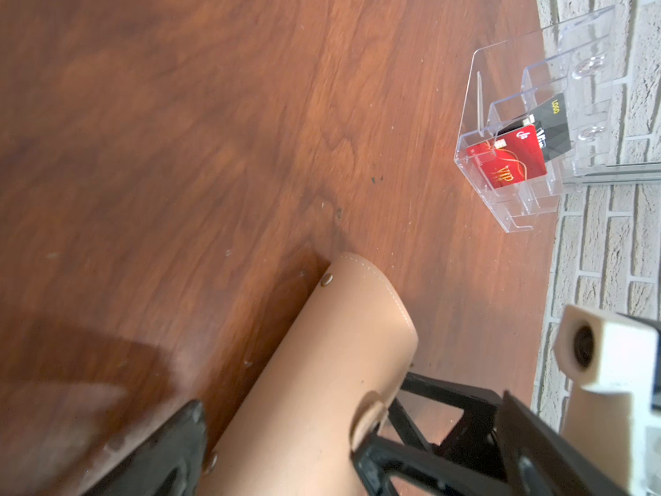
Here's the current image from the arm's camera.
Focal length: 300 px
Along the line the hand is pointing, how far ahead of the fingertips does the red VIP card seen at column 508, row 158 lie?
Roughly 21.8 cm ahead of the tips.
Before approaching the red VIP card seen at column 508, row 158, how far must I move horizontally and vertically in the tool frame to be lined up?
You'd move 14.7 cm to the right and 2.5 cm up.
